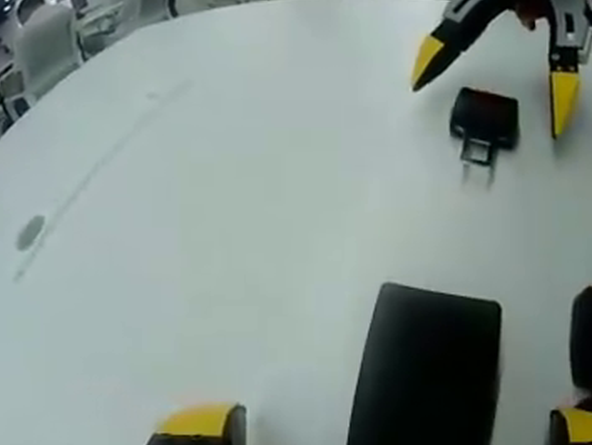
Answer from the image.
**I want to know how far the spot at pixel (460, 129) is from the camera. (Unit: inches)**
~8.9 in

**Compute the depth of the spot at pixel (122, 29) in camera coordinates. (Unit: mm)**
~2050 mm

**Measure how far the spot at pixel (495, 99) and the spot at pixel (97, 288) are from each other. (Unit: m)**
~0.312 m

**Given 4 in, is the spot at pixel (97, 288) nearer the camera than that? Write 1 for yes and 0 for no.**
0

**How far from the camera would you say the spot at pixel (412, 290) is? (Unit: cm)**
~13.3 cm

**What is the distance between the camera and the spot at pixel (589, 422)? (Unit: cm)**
~6.4 cm

